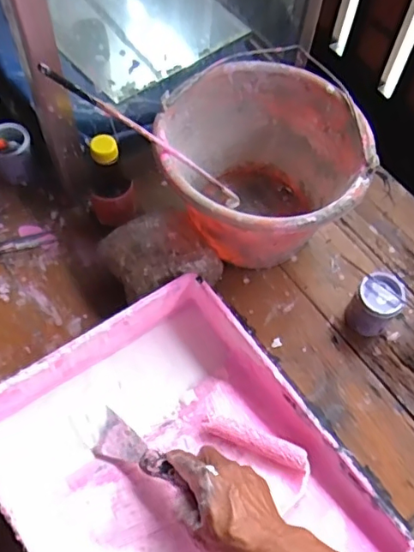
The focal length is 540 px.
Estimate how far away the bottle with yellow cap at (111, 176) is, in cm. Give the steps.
Edges: (110, 135), (111, 227)
Physical span ≈ 11.3 cm
Span in pixels = √((111 - 110)² + (227 - 135)²) = 92 px
Distance from the camera = focal length · physical span / span in pixels = 540 · 11.3 / 92 = 66.3 cm
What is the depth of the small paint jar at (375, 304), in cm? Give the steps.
Edges: (394, 276), (356, 333)
Physical span ≈ 8.3 cm
Span in pixels = √((394 - 356)² + (333 - 276)²) = 69 px
Distance from the camera = focal length · physical span / span in pixels = 540 · 8.3 / 69 = 65.0 cm
